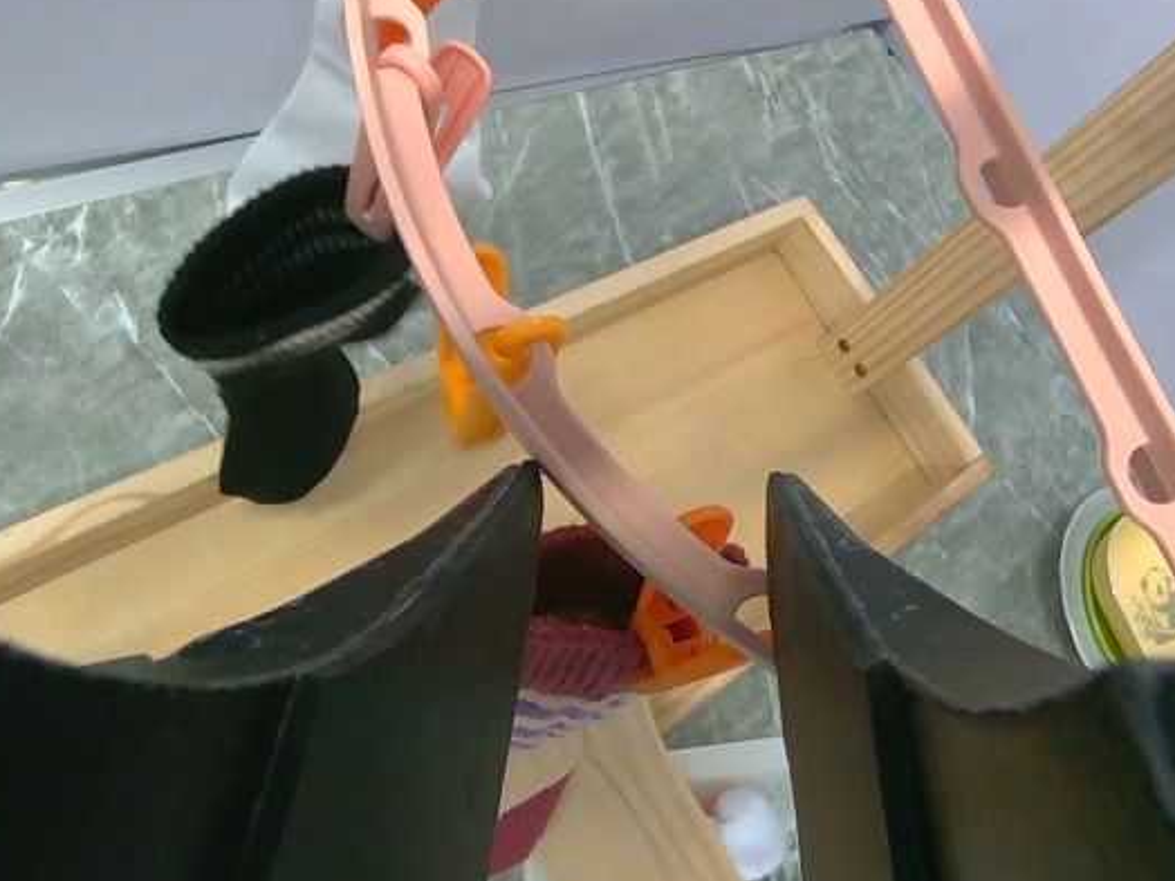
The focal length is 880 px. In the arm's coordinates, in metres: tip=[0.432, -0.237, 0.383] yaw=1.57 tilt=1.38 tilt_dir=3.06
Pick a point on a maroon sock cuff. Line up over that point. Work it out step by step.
Maroon sock cuff: pixel (568, 648)
Spot straight below the gripper: (583, 553)
Gap right in the image ~ 0.000 m
Gap up in the image ~ -0.019 m
Image right, in the arm's axes = (cos(yaw), sin(yaw)) = (cos(1.57), sin(1.57)) = (0.001, 1.000)
Image up, in the arm's axes = (-sin(yaw), cos(yaw)) = (-1.000, 0.001)
Move = gap right * image right + gap up * image up = 0.000 * (0.001, 1.000) + (-0.019) * (-1.000, 0.001) = (0.019, 0.000) m
New position = tip + move = (0.432, -0.237) + (0.019, 0.000) = (0.451, -0.237) m
Length of the move = sqrt(0.019**2 + 0.000**2) = 0.019 m
Lined up already (within 0.02 m)? 0.019 < 0.02, so yes
